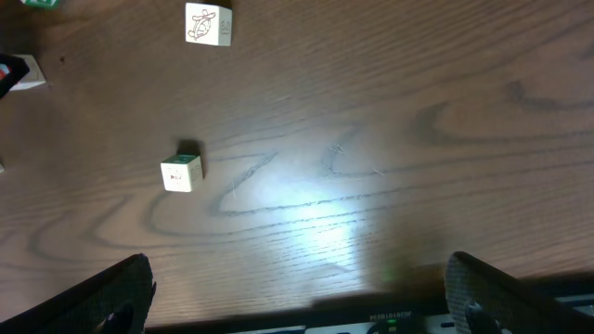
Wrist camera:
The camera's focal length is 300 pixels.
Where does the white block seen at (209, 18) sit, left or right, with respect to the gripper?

left

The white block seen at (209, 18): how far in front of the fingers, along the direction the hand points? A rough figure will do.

199 millimeters

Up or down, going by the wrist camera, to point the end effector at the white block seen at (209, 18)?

up

